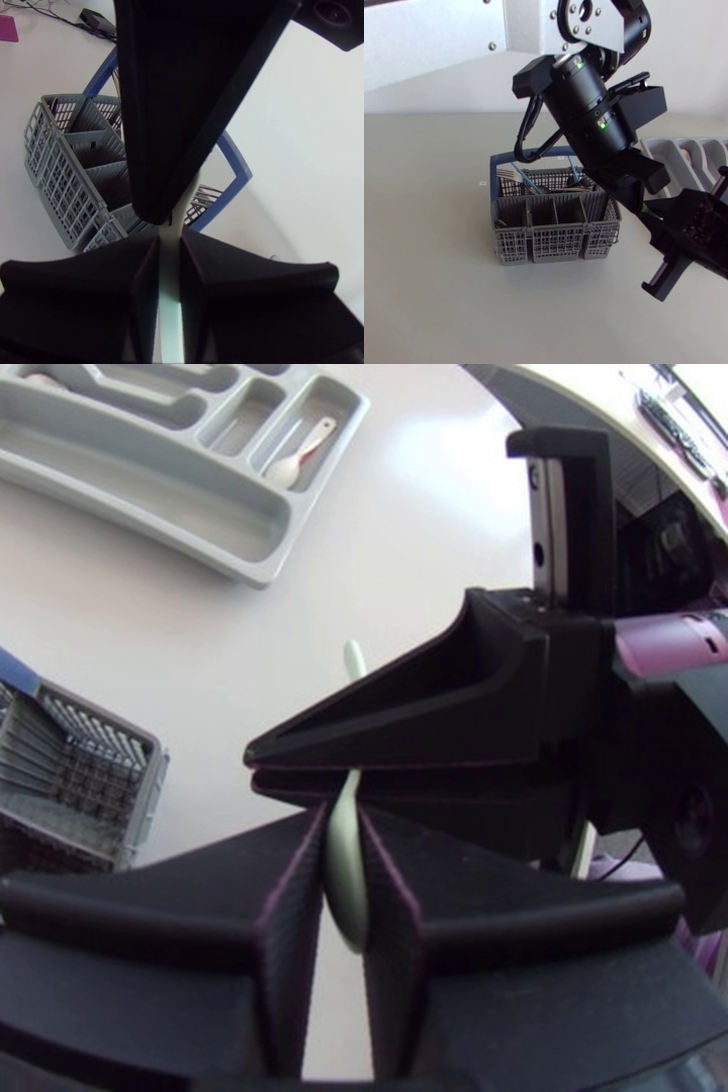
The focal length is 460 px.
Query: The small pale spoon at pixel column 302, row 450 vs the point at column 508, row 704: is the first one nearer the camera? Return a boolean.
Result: False
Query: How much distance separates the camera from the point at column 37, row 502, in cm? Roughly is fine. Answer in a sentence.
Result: Judging by eye, the point at column 37, row 502 is 28cm from the camera.
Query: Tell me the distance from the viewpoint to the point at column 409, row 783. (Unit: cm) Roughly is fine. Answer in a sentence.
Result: The depth at the point at column 409, row 783 is 13cm.
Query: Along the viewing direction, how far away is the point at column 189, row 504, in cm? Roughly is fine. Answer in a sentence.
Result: From the lens, the point at column 189, row 504 is about 33cm away.
